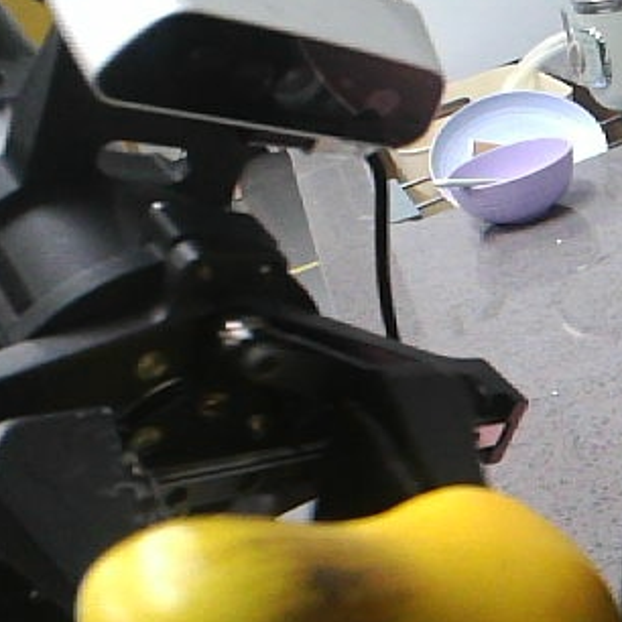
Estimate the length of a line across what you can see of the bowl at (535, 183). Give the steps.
Actual span ≈ 11.5 cm
Edges: (458, 202), (572, 164)
Span in the image = sqrt((572 - 458)^2 + (202 - 164)^2) = 120 px
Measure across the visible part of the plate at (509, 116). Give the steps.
Actual span ≈ 19.2 cm
Edges: (435, 140), (595, 120)
Span in the image = sqrt((595 - 435)^2 + (140 - 120)^2) = 161 px
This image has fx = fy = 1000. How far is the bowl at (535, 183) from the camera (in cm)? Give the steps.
Distance = focal length * actual span / span in the image = 1000 * 11.5 / 120 = 95.8 cm
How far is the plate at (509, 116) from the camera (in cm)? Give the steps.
Distance = focal length * actual span / span in the image = 1000 * 19.2 / 161 = 119.3 cm
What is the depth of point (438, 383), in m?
0.204
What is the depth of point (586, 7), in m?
1.179
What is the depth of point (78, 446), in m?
0.147
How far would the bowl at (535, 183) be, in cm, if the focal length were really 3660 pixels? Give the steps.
Distance = focal length * actual span / span in the image = 3660 * 11.5 / 120 = 350.8 cm
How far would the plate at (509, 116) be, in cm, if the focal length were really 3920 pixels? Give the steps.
Distance = focal length * actual span / span in the image = 3920 * 19.2 / 161 = 467.5 cm
